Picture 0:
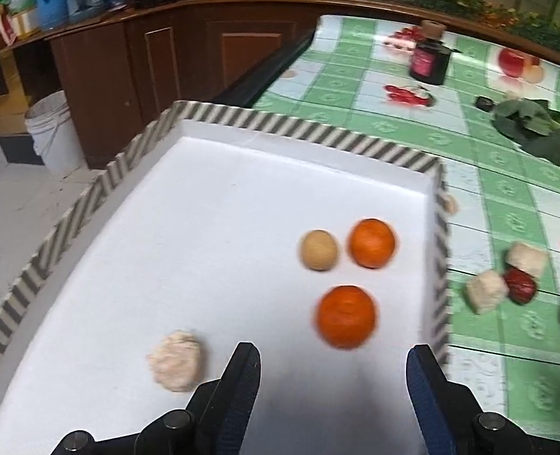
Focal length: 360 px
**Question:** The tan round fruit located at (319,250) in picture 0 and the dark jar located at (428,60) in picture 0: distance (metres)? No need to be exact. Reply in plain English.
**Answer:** Close to 0.39 m.

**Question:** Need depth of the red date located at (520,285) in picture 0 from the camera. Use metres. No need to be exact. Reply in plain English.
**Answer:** 0.20 m.

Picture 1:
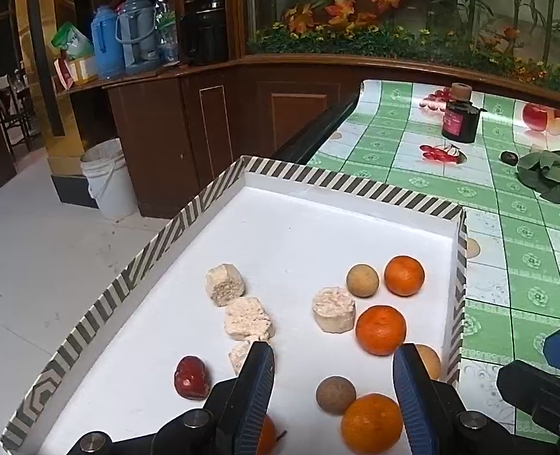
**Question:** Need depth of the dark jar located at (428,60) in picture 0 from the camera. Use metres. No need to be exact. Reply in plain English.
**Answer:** 0.44 m from the camera.

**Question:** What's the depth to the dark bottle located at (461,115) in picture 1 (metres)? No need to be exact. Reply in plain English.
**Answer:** I'd say 0.49 m.

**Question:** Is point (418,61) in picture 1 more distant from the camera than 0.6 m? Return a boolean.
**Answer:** true

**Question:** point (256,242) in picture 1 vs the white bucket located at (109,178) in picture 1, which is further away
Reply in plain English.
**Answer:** The white bucket located at (109,178) in picture 1 is farther.

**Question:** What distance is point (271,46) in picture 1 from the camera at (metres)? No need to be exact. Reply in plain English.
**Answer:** Close to 1.33 m.

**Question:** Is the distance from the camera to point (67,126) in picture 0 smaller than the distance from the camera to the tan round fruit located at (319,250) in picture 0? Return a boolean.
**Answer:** false

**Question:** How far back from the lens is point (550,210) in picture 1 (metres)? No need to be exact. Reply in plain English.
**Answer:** Point (550,210) in picture 1 sits about 0.35 m away.

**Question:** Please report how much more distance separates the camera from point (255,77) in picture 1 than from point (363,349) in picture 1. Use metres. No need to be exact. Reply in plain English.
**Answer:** Estimated 1.16 m.

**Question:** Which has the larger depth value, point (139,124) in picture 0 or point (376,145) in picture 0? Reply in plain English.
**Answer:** The more distant is point (139,124) in picture 0.

